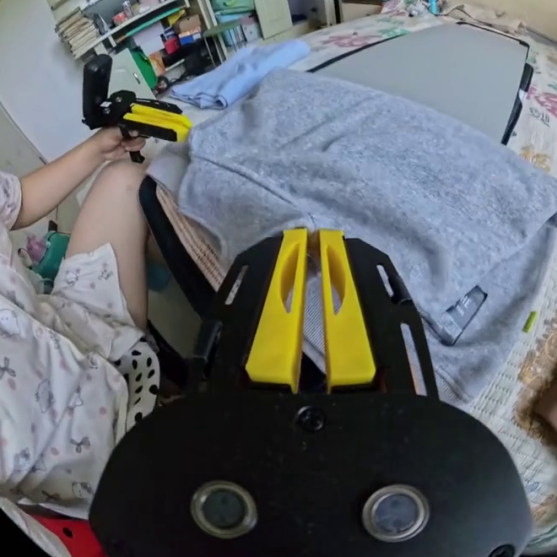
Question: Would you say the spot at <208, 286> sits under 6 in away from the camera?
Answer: No

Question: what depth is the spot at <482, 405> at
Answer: 170 mm

